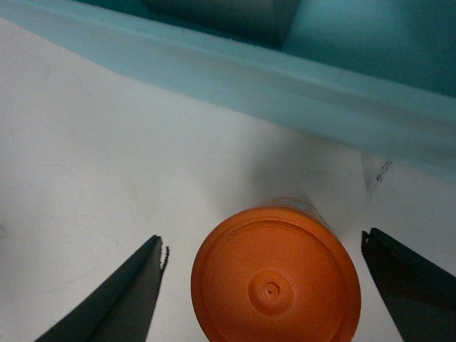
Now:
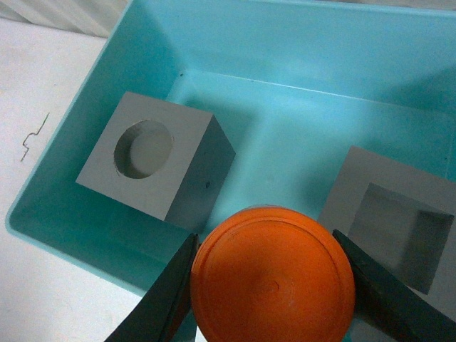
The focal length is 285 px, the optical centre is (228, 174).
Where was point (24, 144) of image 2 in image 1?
out of view
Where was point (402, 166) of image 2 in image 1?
out of view
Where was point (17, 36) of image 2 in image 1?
out of view
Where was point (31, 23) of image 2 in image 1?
out of view
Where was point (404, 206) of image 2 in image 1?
out of view
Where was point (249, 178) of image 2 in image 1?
out of view
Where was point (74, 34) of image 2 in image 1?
out of view
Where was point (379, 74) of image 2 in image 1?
out of view
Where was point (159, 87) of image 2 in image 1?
out of view
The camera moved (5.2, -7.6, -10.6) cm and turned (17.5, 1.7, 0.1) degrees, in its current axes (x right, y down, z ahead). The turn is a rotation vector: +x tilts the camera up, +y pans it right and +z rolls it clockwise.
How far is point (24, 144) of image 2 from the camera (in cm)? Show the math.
Match in image 1: out of view, so can't triangulate
Depth ≈ 37.0 cm
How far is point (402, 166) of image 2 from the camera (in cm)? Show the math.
Match in image 1: out of view, so can't triangulate
Depth ≈ 17.9 cm
